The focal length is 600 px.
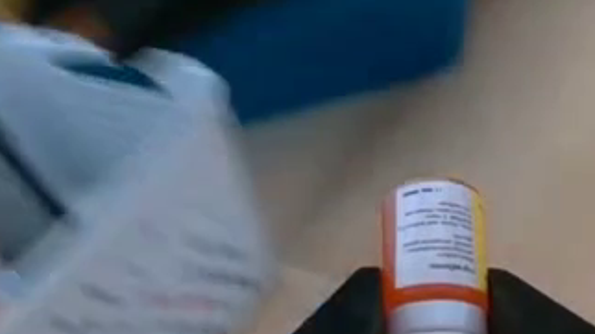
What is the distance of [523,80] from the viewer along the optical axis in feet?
0.957

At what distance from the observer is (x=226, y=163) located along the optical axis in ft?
0.657

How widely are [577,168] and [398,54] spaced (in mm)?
107

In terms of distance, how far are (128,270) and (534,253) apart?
14.1 centimetres

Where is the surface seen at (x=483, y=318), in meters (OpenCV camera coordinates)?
(0.029, 0.024, 0.091)

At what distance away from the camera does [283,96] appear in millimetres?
312

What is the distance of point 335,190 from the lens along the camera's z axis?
26.8 cm

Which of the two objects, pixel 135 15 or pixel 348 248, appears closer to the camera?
pixel 135 15

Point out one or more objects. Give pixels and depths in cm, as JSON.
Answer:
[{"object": "small orange-labelled bottle", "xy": [433, 303], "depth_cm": 9.0}]

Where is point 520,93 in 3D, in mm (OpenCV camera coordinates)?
(110, -37, 285)

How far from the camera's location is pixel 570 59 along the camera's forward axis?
0.968 ft

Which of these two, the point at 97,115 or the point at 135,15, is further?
the point at 97,115

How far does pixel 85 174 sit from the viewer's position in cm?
28.9

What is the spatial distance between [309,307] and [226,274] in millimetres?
34

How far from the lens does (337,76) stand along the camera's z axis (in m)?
0.307

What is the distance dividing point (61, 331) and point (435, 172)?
16.1 centimetres

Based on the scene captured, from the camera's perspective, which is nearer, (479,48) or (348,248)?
(348,248)

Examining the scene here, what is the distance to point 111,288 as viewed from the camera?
172 mm
